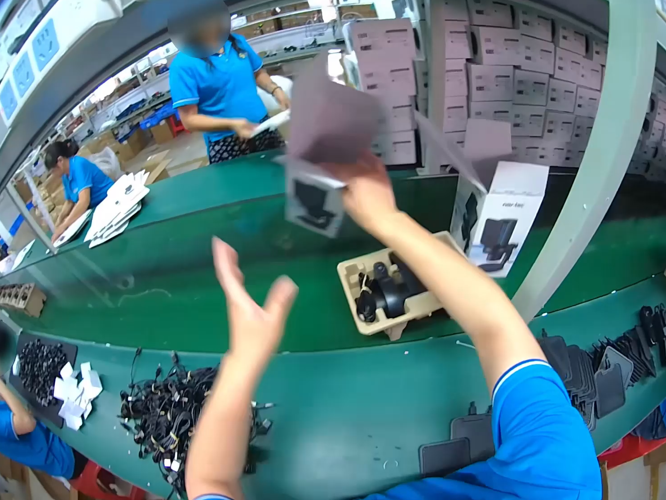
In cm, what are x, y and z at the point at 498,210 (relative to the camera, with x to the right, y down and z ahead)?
(27.9, -6.9, 40.2)

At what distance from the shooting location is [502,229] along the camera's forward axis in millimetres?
430

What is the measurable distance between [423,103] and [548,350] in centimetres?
68.4

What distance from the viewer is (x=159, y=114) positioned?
11.034 ft

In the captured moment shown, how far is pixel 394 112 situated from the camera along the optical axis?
717 mm

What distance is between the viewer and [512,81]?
1.844 ft

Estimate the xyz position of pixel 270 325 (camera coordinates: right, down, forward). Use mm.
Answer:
(-71, 85, 297)

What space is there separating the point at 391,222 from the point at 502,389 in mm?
243

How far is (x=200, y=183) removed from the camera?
1.134 meters

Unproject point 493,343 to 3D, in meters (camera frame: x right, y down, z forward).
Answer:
(0.178, 0.103, 0.255)

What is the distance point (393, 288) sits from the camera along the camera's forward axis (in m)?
0.472

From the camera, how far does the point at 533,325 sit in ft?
1.471

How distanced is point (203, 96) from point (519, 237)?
3.886ft

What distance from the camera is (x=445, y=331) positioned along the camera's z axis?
0.491m

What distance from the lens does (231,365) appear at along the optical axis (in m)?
0.290
